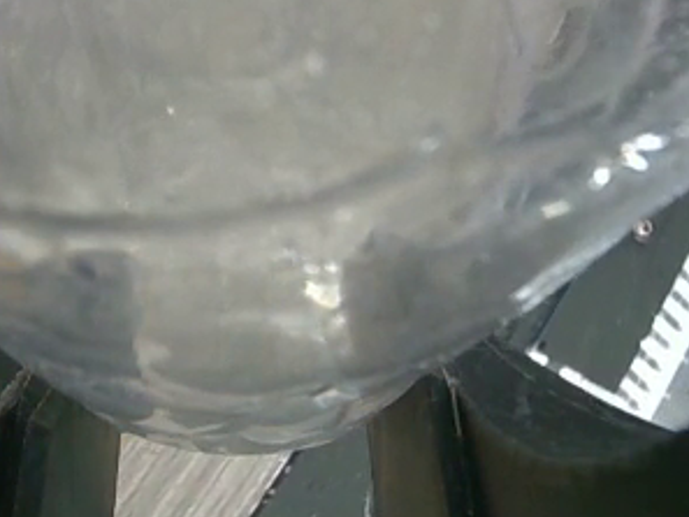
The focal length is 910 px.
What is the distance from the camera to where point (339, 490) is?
14.11 inches

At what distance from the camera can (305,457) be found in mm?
355

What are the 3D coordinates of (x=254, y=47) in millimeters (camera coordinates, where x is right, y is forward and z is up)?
(-37, 363, 86)

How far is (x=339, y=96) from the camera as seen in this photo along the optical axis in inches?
14.78

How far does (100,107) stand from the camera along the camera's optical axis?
0.350 metres

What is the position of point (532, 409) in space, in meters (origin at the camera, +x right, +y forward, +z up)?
(0.016, 0.084, -0.013)

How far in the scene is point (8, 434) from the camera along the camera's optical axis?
7.9 cm

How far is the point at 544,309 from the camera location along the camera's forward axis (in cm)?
40.1

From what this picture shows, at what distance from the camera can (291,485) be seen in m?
0.352

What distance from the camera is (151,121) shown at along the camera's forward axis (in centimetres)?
35.0

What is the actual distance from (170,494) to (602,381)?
0.629 feet

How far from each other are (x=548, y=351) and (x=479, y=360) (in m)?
0.312

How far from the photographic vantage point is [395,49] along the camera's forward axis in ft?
1.267

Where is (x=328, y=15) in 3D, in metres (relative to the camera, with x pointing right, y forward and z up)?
(-0.007, 0.373, 0.101)

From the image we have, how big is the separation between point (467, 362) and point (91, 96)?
288mm
